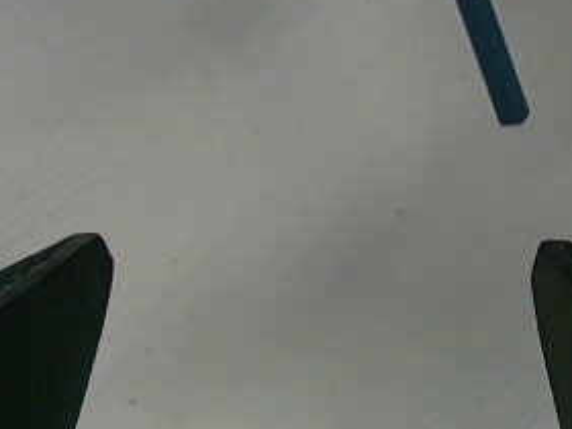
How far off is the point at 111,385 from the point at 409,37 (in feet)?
0.579

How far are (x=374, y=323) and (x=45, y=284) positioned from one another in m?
0.214

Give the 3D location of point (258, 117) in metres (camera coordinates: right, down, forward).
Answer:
(-0.010, -0.037, 0.307)

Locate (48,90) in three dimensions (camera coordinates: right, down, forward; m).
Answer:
(-0.084, -0.044, 0.288)

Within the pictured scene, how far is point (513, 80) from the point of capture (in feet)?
0.612

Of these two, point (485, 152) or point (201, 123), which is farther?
point (485, 152)

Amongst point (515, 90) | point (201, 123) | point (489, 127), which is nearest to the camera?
point (515, 90)

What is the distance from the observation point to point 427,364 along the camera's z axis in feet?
1.088

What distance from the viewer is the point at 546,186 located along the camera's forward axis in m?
0.339

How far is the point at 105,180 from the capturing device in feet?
0.969

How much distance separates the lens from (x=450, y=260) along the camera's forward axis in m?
0.330

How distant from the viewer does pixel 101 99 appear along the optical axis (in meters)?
0.293

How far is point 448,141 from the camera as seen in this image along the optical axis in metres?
0.326

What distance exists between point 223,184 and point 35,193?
0.067 m

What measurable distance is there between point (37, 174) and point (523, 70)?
0.654 feet

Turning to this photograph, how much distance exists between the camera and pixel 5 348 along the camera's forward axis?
0.113m

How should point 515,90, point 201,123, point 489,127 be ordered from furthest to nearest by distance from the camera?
point 489,127 → point 201,123 → point 515,90

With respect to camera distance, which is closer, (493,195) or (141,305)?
(141,305)

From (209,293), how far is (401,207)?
0.275 ft

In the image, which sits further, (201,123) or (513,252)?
(513,252)

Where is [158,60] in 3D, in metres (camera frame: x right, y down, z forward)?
(-0.047, -0.057, 0.296)

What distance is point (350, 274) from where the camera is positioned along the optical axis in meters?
0.320

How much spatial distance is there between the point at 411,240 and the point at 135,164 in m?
0.114
